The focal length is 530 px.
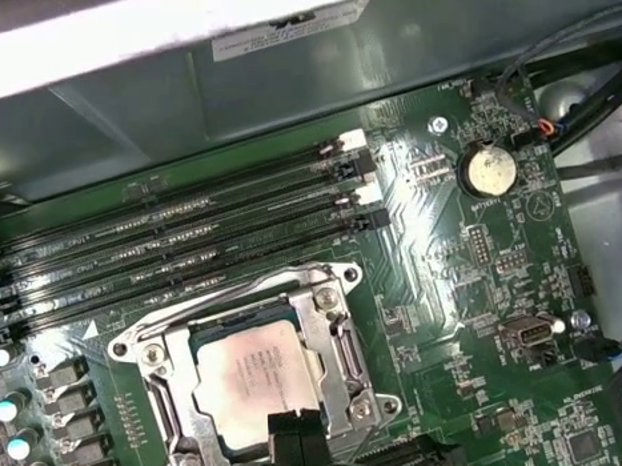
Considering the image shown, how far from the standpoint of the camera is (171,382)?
0.643 feet

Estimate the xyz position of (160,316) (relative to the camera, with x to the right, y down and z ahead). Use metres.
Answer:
(-0.058, 0.032, 0.199)

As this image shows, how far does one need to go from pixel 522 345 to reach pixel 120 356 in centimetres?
15.8

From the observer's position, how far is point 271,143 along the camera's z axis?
205 mm

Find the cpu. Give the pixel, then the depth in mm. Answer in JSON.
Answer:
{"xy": [255, 378], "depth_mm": 199}

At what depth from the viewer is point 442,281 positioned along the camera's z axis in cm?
21.9

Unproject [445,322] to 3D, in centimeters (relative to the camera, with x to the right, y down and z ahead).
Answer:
(5.4, 3.6, 22.0)

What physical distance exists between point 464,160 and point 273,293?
0.094 m

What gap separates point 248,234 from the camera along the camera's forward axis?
8.00 inches

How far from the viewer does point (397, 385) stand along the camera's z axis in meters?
0.217

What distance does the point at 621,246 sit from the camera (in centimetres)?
24.8

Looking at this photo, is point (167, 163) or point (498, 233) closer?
point (167, 163)

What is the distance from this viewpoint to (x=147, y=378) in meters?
0.196

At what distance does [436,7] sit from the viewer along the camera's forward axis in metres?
0.115

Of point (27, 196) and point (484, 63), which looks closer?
point (27, 196)

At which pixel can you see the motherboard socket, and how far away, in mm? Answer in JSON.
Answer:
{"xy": [155, 364], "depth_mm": 194}

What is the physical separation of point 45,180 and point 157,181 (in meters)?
0.041

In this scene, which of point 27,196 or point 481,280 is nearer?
point 27,196

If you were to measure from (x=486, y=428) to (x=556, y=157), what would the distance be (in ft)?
0.398
